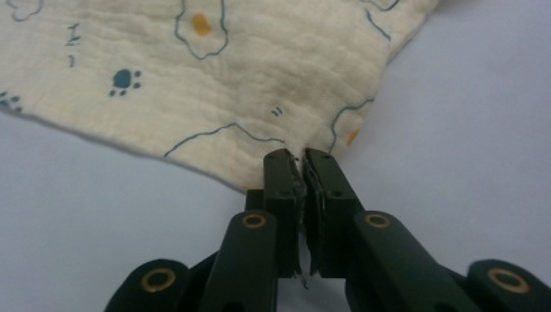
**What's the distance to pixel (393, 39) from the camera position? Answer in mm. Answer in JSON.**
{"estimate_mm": 125}

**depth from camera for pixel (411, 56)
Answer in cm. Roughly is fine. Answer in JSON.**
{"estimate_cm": 14}

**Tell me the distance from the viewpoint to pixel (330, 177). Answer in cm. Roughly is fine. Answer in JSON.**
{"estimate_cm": 8}

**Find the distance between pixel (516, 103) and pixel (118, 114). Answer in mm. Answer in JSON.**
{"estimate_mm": 176}

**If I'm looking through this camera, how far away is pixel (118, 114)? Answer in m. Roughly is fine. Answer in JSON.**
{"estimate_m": 0.14}

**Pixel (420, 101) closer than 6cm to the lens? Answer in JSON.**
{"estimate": false}

